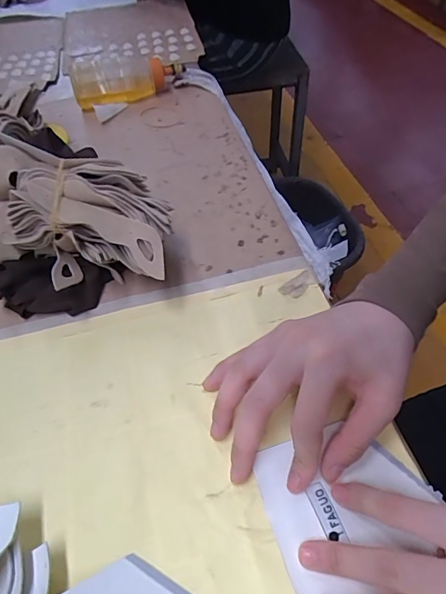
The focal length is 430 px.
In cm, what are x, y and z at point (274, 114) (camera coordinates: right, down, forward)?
(17.8, -63.2, 148.7)

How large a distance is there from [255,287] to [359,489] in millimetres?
167

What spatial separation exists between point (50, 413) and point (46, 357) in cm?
4.7

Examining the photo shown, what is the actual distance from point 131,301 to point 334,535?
8.51 inches

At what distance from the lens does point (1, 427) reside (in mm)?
286

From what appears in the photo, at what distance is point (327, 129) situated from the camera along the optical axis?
178.7 cm

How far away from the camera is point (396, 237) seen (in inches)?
56.31

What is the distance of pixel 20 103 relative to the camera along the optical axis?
41.7cm

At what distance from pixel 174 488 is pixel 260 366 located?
3.54 inches

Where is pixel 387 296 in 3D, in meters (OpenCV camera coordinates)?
(0.114, 0.000, 0.299)

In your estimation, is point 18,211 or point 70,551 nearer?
point 70,551

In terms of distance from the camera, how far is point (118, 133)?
1.635 ft

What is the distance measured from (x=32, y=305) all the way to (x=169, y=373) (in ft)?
0.41

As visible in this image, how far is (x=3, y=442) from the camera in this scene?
280mm

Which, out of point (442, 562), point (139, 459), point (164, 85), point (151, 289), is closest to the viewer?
point (442, 562)

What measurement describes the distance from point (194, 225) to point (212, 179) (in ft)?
0.23

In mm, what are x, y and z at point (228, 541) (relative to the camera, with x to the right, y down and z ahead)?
(3, 137, 241)

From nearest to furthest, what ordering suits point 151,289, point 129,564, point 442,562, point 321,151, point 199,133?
point 442,562 < point 129,564 < point 151,289 < point 199,133 < point 321,151

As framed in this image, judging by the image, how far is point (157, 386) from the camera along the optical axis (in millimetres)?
300

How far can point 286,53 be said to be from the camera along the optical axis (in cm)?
109.9

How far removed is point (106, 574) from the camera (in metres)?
0.22

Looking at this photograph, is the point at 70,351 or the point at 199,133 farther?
the point at 199,133
